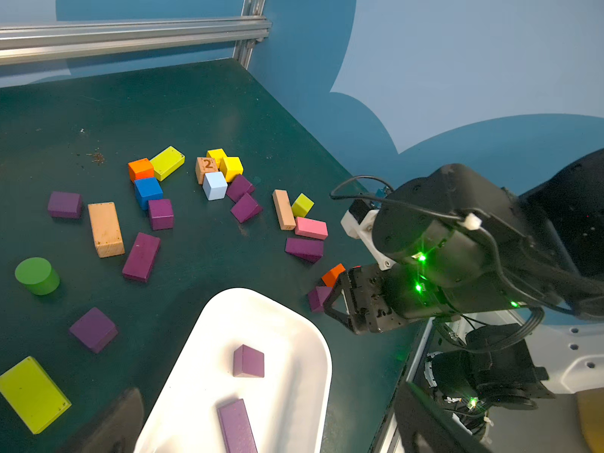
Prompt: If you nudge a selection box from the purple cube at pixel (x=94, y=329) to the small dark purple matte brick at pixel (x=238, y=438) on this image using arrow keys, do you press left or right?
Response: right

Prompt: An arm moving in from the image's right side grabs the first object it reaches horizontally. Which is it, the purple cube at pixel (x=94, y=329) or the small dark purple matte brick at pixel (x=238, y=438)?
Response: the small dark purple matte brick

